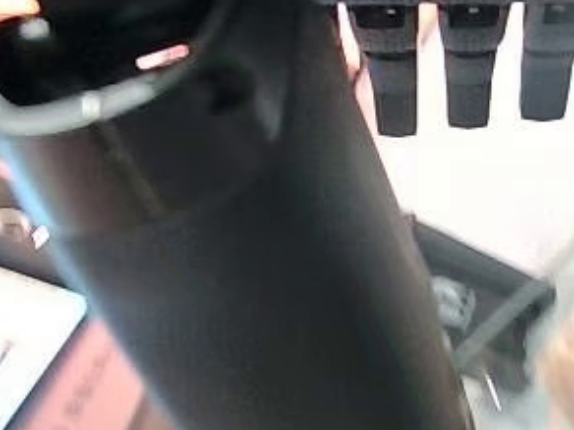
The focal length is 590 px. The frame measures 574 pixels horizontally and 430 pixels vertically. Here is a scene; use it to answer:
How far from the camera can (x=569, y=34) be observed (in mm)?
111

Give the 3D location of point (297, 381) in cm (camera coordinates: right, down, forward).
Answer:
(0.1, 1.8, 6.7)

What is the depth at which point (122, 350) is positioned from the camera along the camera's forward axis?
0.228ft

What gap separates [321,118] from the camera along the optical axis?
0.06 metres

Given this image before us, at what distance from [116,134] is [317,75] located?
19 millimetres

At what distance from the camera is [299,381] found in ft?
0.22

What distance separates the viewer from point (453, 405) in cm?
7.7

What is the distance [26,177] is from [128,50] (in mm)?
15

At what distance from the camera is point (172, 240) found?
5.9cm

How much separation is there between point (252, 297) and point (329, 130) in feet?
0.06

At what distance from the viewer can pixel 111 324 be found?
0.221ft

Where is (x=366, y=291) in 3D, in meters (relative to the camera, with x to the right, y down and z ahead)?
(0.009, 0.008, 0.064)

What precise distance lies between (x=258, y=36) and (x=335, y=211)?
19 mm

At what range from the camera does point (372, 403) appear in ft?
0.23

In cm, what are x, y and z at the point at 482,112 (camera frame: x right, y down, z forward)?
(5.1, -2.7, 14.6)

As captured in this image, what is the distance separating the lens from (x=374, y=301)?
0.211 ft

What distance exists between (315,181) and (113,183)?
18 mm
